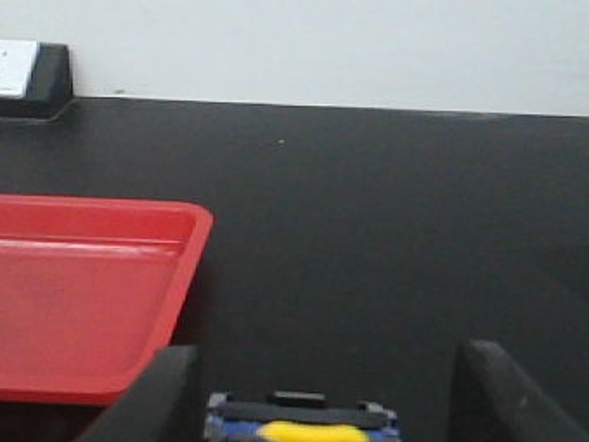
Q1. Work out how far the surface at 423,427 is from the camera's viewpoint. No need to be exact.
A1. Around 554 mm.

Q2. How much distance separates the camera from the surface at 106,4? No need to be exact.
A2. Around 1065 mm.

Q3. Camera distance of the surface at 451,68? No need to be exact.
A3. Around 1061 mm.

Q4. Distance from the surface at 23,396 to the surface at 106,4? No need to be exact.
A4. Around 646 mm.

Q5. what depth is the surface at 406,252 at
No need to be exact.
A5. Around 754 mm.

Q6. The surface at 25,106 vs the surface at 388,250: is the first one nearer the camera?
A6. Nope.

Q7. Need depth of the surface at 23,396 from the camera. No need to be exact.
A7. Around 544 mm.

